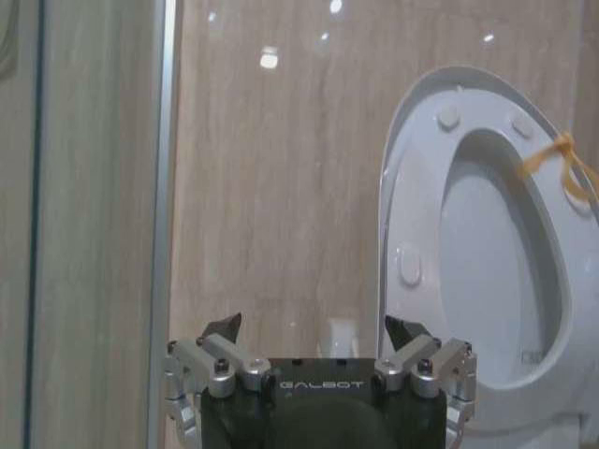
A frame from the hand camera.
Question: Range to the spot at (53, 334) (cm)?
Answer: The spot at (53, 334) sits about 68.0 centimeters away.

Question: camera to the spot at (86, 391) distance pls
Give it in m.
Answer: The camera is 0.643 meters from the spot at (86, 391).

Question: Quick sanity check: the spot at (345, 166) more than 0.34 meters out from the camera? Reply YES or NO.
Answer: YES

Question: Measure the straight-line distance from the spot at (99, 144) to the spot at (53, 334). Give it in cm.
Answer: I'd say 34.2 centimeters.

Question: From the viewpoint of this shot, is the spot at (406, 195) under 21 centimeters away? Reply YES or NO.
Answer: NO

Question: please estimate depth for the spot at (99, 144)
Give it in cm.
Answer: The camera is 70.3 centimeters from the spot at (99, 144).

